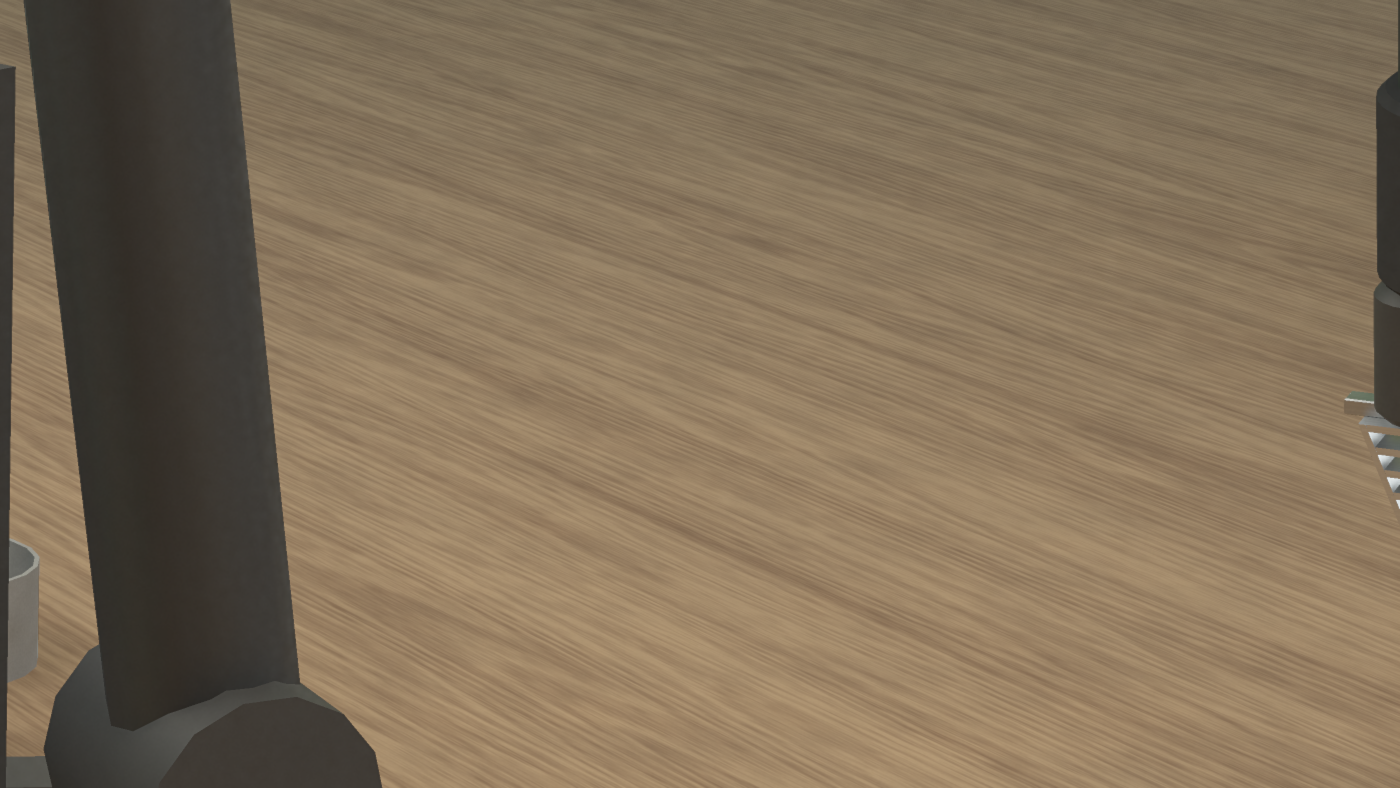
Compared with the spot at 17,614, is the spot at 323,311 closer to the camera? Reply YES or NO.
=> NO
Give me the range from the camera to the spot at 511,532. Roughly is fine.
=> The depth is 202 centimetres.
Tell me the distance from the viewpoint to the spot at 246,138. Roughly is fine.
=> 288 centimetres or so.
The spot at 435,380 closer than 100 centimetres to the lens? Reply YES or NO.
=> NO
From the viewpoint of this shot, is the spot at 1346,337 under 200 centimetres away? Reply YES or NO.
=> NO
